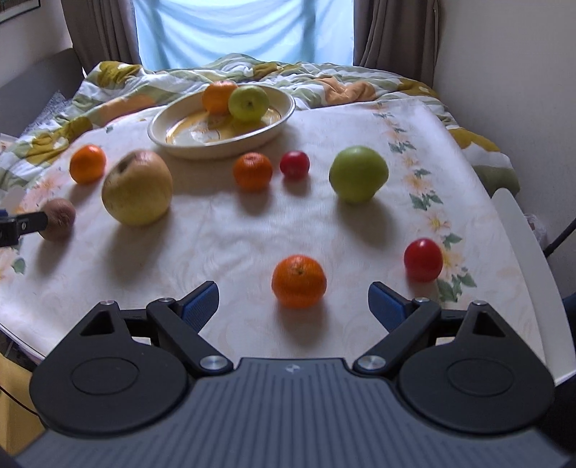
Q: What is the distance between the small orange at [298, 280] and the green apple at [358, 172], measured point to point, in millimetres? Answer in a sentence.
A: distance from the small orange at [298, 280] to the green apple at [358, 172] is roughly 105 mm
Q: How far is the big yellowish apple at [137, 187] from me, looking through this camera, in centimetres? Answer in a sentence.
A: The estimated depth of the big yellowish apple at [137, 187] from the camera is 19.3 cm.
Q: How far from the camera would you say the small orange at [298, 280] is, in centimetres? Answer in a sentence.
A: The depth of the small orange at [298, 280] is 16.3 cm.
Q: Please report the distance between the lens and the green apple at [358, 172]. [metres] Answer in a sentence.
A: Relative to the camera, the green apple at [358, 172] sits at a depth of 0.215 m.
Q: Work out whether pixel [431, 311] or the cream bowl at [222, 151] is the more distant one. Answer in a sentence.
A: Between pixel [431, 311] and the cream bowl at [222, 151], the more distant from the lens is the cream bowl at [222, 151].
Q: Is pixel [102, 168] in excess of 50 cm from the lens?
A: no
